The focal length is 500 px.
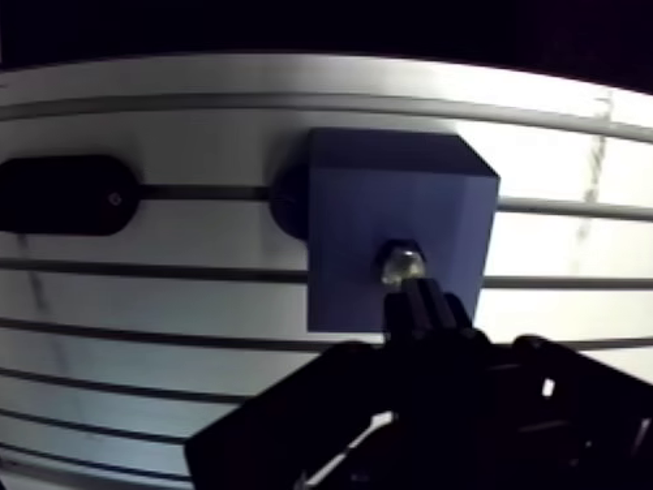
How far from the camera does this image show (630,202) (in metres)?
0.261

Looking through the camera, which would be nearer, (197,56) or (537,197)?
(197,56)

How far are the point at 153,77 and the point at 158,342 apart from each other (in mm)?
168

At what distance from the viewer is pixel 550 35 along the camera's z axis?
0.224m

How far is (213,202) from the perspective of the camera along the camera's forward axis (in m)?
0.266

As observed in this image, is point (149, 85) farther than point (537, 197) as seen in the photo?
No

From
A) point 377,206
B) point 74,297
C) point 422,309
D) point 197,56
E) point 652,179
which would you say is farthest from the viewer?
point 74,297

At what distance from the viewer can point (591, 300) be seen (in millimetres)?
293

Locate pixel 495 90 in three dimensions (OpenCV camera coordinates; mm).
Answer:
(86, -79, 237)

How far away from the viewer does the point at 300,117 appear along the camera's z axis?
0.804 feet

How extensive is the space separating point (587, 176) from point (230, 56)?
8.03 inches

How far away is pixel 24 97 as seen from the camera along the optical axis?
0.237 meters

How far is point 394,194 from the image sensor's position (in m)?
0.188

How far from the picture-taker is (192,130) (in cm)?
24.8

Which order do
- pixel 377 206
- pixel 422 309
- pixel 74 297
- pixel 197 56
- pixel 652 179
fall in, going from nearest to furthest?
1. pixel 422 309
2. pixel 377 206
3. pixel 197 56
4. pixel 652 179
5. pixel 74 297

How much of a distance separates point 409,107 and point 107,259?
19.4cm

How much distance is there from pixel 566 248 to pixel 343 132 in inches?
5.96

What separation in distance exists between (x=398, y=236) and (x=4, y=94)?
233mm

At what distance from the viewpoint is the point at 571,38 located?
0.736ft

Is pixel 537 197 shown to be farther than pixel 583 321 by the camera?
No

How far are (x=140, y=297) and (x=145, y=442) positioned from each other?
0.140 metres

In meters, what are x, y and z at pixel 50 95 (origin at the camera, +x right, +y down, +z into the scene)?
(-0.152, -0.083, 0.237)

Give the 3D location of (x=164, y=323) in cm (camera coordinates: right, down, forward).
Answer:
(-10.2, 5.0, 30.2)
